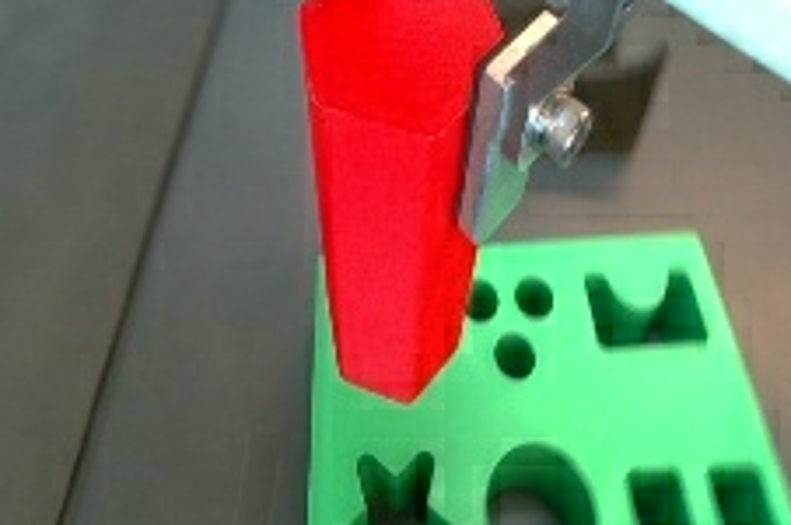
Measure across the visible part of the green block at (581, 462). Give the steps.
Actual span ≈ 22.4 cm
Edges: (313, 462), (775, 462)
Apparent span = 775 - 313 = 462 px
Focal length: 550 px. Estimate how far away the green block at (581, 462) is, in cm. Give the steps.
Distance from the camera = focal length × actual span / apparent span = 550 × 22.4 / 462 = 26.7 cm
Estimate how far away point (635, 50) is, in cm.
47.1
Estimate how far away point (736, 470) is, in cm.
26.4
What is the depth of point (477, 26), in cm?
12.8
